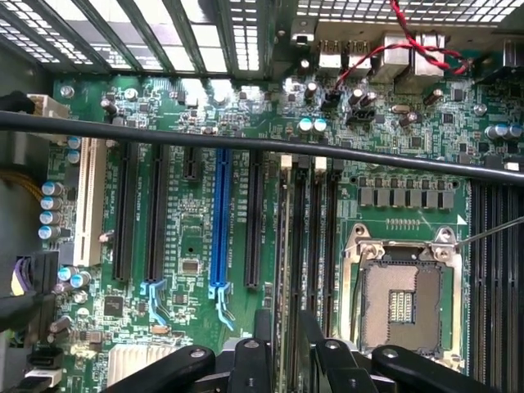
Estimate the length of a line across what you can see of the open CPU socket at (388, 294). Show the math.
Physical size ≈ 7.7 cm
Opposite edges: (341, 293), (461, 297)
Size in pixels = √((461 - 341)² + (297 - 293)²) = 120 px
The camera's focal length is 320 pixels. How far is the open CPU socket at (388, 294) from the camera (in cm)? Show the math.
Depth = focal length · physical size / size in pixels = 320 · 7.7 / 120 = 20.5 cm
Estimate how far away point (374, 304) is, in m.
0.20
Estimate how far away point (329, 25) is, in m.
0.18
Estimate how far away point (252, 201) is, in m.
0.20
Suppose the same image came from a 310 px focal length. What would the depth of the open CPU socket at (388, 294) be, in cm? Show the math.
Depth = focal length · physical size / size in pixels = 310 · 7.7 / 120 = 19.9 cm
